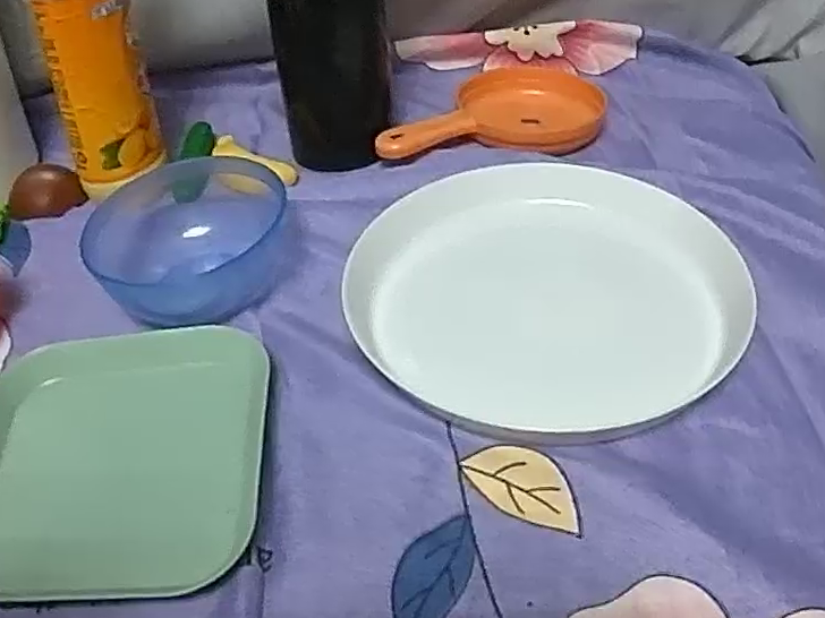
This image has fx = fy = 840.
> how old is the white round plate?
can't tell from the photo
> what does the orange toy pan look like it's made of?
plastic, by the look
> Any idea how wide the large white round plate at (549,298) is in cm? Number only.
19.0
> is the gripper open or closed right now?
can't tell, gripper not in view
